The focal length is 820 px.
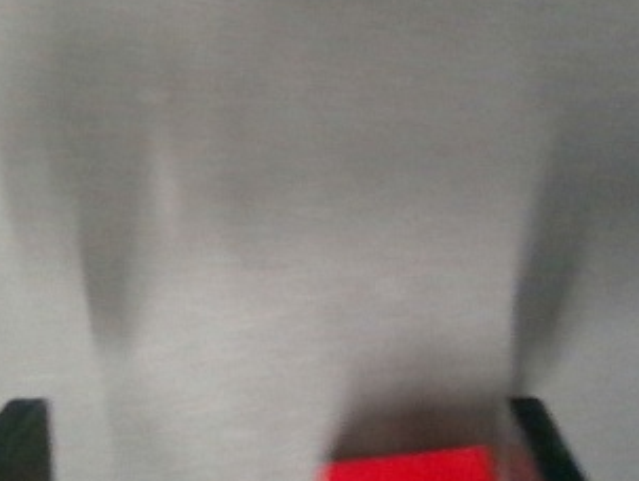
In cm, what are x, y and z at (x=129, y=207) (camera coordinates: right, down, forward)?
(-3.8, -0.7, 16.4)

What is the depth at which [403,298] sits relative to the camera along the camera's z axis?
16.7cm

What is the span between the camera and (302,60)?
151 millimetres

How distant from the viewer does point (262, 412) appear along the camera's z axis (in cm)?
17.8

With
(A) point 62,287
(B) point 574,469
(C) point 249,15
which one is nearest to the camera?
(B) point 574,469

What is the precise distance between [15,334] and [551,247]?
112 millimetres

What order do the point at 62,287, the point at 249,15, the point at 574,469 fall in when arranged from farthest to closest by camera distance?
the point at 62,287 > the point at 249,15 > the point at 574,469

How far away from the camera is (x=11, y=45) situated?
0.153 metres

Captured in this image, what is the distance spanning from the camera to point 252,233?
0.538 ft

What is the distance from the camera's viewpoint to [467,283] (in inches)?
6.50

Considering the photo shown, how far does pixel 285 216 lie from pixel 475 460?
6.3 cm

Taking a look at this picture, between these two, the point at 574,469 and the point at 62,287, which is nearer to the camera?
the point at 574,469

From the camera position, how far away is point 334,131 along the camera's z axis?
156mm

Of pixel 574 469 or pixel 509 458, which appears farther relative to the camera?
pixel 509 458

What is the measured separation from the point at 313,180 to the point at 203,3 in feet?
0.131

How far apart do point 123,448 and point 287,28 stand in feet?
0.322

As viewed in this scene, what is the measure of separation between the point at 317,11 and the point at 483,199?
4.8cm

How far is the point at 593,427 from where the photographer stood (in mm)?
175

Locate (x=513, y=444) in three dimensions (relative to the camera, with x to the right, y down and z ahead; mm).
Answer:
(34, 35, 147)

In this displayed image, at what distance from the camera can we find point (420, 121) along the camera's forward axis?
0.506ft

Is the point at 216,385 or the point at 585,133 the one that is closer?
the point at 585,133

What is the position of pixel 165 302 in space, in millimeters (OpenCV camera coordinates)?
(-32, 12, 170)
